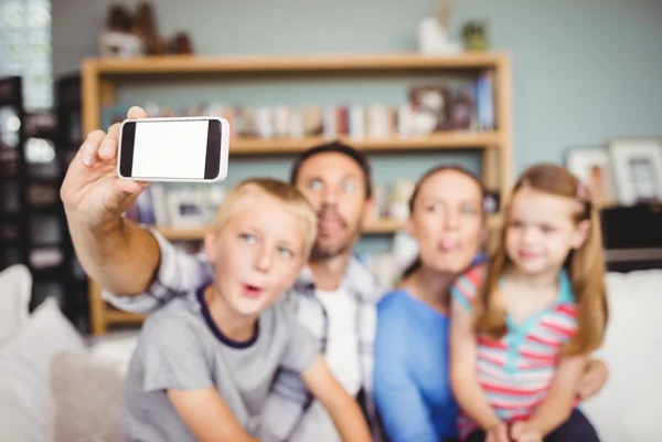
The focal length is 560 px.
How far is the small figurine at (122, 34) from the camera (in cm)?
304.7
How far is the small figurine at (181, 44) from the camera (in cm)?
314.6
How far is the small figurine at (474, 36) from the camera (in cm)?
309.8
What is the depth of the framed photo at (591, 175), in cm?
332.2
